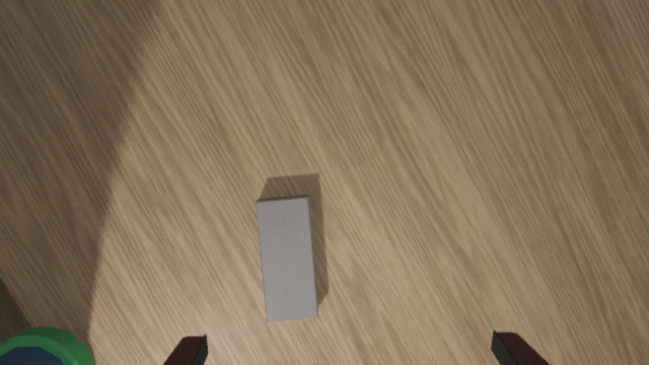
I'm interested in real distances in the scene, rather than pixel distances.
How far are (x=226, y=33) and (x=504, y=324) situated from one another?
376 millimetres

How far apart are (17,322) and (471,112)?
0.67 meters

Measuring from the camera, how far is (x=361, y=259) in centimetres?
34.2

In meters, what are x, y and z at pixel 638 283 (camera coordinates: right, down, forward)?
(0.304, 0.098, 0.354)

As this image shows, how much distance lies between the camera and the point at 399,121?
336 mm

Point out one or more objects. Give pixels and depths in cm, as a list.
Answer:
- block (287, 258): 31.5 cm

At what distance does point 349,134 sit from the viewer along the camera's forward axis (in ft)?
1.10

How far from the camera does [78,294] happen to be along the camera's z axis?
33.3cm

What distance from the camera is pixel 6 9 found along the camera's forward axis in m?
0.32

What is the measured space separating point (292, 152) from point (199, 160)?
0.278ft

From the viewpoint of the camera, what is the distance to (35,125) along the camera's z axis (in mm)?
324

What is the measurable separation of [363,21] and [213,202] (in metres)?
0.21

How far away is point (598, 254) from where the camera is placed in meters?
0.35

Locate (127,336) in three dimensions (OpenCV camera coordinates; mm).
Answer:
(-182, 142, 337)

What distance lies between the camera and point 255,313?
341 mm
